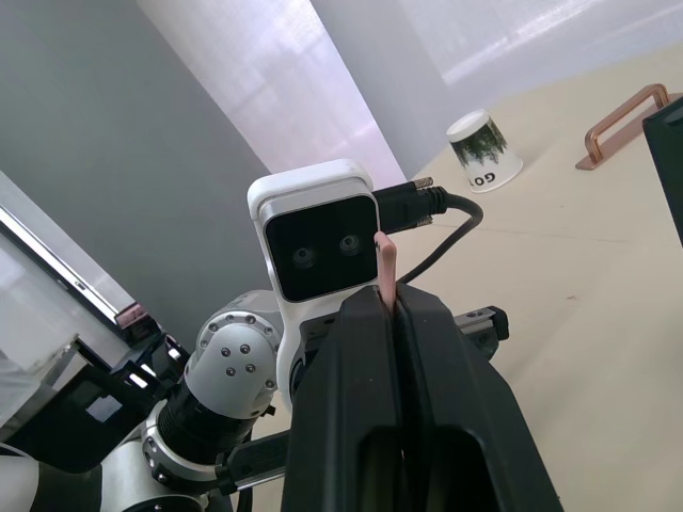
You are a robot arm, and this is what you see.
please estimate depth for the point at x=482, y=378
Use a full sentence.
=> From the lens, the point at x=482, y=378 is about 2.6 in away.
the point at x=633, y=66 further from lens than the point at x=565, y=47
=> nope
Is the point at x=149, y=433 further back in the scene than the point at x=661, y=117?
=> yep
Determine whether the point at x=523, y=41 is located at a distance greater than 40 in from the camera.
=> nope
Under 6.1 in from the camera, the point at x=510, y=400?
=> yep
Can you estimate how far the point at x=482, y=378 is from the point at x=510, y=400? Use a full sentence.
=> Going straight from the point at x=510, y=400 to the point at x=482, y=378 covers 0.2 in.
